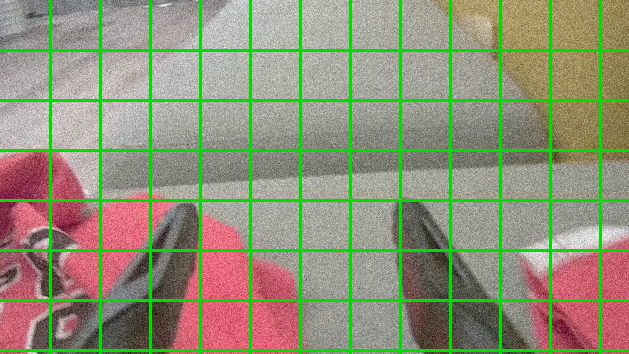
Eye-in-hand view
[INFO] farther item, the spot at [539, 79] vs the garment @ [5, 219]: spot at [539, 79]
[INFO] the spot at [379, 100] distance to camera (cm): 58.1
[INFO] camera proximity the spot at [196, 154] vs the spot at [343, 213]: spot at [343, 213]
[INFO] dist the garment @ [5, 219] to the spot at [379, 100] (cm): 41.1
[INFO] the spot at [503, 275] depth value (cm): 26.2
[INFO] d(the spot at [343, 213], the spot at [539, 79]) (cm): 43.6
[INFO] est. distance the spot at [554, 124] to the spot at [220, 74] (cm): 43.7
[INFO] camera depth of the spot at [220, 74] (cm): 67.6
